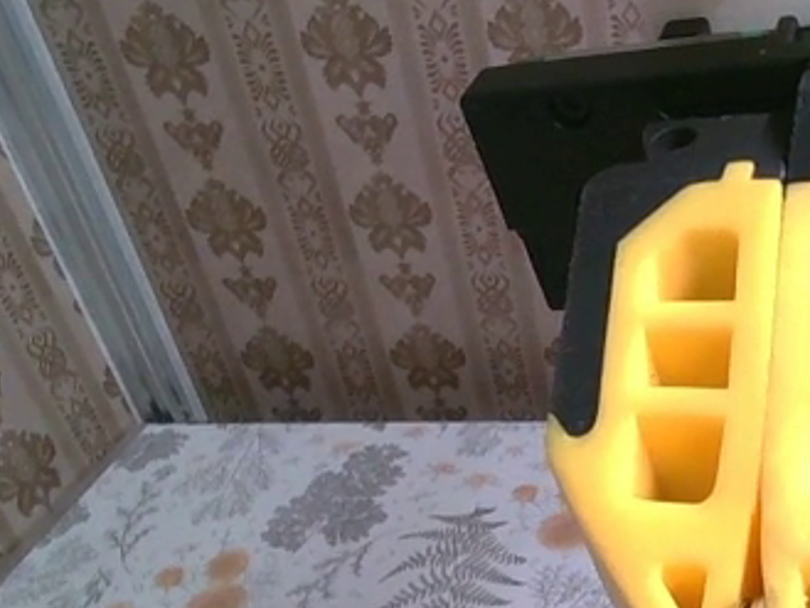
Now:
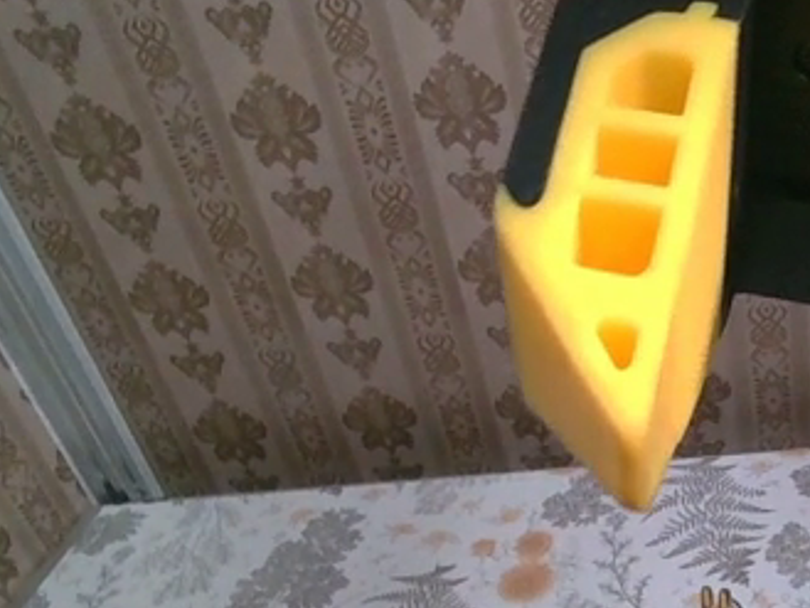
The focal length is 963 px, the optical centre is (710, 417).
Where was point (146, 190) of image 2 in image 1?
[211, 105]
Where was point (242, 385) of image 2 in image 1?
[292, 313]
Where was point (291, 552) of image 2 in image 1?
[331, 483]
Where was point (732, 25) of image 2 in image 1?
moved
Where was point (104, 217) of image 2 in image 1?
[168, 131]
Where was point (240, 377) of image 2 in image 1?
[290, 305]
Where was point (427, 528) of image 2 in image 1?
[469, 469]
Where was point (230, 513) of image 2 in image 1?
[272, 440]
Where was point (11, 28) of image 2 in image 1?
out of view
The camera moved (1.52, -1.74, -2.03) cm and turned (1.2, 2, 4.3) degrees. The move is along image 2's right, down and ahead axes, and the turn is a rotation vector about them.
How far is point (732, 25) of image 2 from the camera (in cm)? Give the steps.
In image 1: it moved, so can't triangulate
Depth by eye ≈ 13.0 cm
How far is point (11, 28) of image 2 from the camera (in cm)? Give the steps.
In image 1: out of view, so can't triangulate
Depth by eye ≈ 67.3 cm
